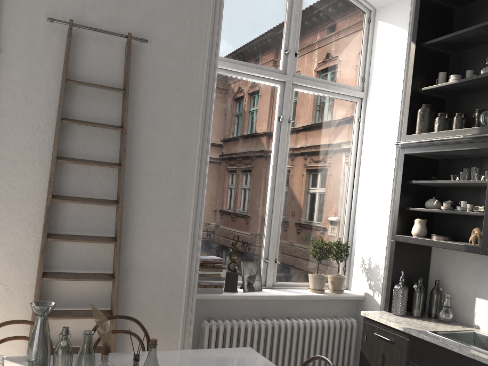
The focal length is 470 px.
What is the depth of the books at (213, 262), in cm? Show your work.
Endpoints: (199, 262), (224, 262)
True size ≈ 20.4 cm
Size in pixels = 224 - 199 = 25 px
Depth = focal length * true size / size in pixels = 470 * 20.4 / 25 = 383.5 cm
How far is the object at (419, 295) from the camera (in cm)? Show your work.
Endpoints: (421, 276), (417, 317)
True size ≈ 33.2 cm
Size in pixels = sqrt((421 - 417)^2 + (317 - 276)^2) = 41 px
Depth = focal length * true size / size in pixels = 470 * 33.2 / 41 = 380.6 cm
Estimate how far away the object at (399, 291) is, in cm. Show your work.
Endpoints: (402, 271), (398, 315)
True size ≈ 35.4 cm
Size in pixels = sqrt((402 - 398)^2 + (315 - 271)^2) = 44 px
Depth = focal length * true size / size in pixels = 470 * 35.4 / 44 = 378.1 cm
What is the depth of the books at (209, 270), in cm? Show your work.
Endpoints: (199, 269), (222, 270)
True size ≈ 20.0 cm
Size in pixels = sqrt((222 - 199)^2 + (270 - 269)^2) = 23 px
Depth = focal length * true size / size in pixels = 470 * 20.0 / 23 = 408.7 cm
